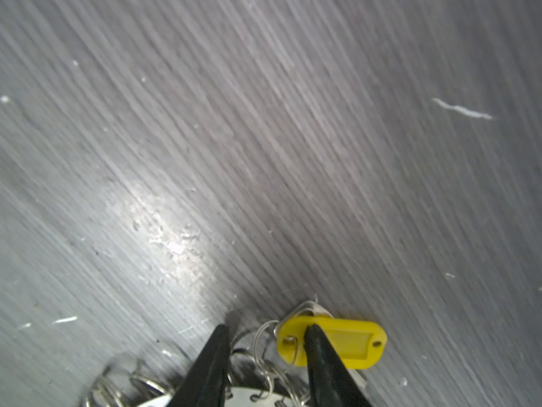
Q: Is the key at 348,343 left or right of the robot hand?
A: right
